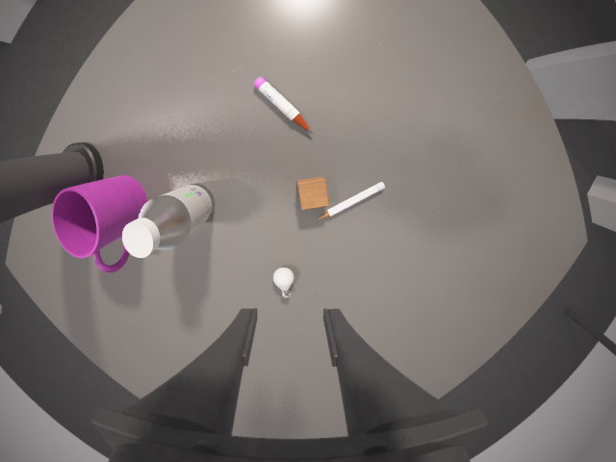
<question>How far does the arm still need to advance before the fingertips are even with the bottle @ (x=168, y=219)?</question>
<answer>Roughly 11.0 cm.</answer>
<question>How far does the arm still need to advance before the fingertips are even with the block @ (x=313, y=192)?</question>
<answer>Roughly 19.9 cm.</answer>
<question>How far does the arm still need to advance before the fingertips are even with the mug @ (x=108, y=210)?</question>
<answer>Roughly 14.0 cm.</answer>
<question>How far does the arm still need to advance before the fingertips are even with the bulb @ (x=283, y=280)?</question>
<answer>Roughly 20.8 cm.</answer>
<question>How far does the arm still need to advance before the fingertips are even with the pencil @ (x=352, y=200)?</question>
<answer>Roughly 22.2 cm.</answer>
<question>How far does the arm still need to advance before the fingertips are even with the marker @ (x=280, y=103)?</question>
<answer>Roughly 21.2 cm.</answer>
